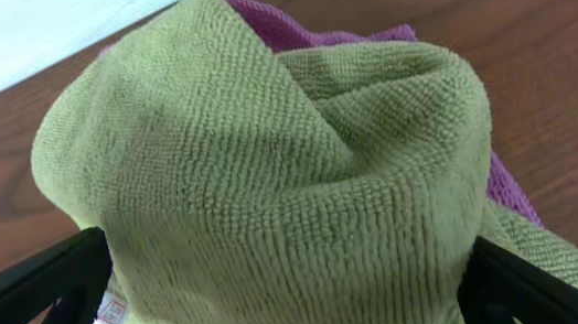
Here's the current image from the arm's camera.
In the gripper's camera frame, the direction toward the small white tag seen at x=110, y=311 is down.
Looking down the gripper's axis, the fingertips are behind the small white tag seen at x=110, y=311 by 0.016m.
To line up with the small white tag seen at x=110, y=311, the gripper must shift left.
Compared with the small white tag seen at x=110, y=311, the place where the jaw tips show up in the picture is higher.
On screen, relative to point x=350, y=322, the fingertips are higher.
